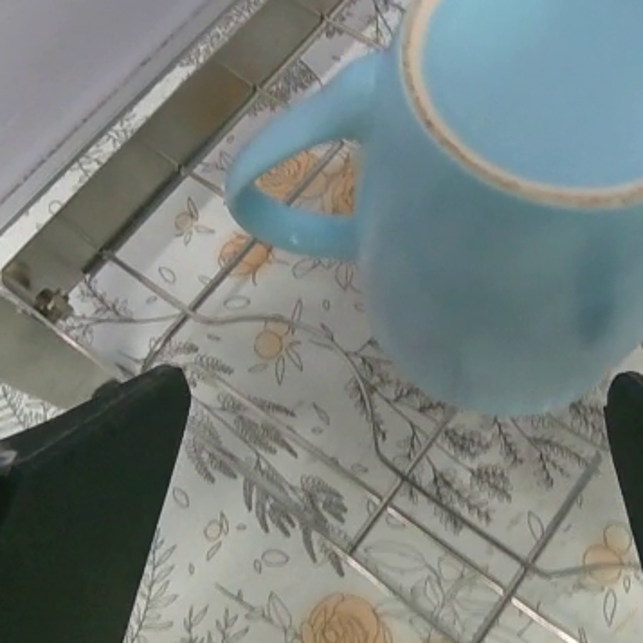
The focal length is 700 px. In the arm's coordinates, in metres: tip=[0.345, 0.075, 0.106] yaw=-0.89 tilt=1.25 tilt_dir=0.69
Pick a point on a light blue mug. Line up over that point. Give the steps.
Light blue mug: pixel (548, 121)
Going straight down, the gripper lands at: (398, 464)
Gap right in the image ≈ 0.027 m
Gap up in the image ≈ 0.030 m
Image right, in the arm's axes = (cos(yaw), sin(yaw)) = (cos(-0.89), sin(-0.89)) = (0.629, -0.777)
Image up, in the arm's axes = (-sin(yaw), cos(yaw)) = (0.777, 0.629)
Move = gap right * image right + gap up * image up = 0.027 * (0.629, -0.777) + 0.030 * (0.777, 0.629) = (0.040, -0.002) m
New position = tip + move = (0.345, 0.075) + (0.040, -0.002) = (0.385, 0.073) m
Distance to move = sqrt(0.040^2 + (-0.002)^2) = 0.040 m
Lined up before the move (within 0.02 m)? 0.040 >= 0.02, so no
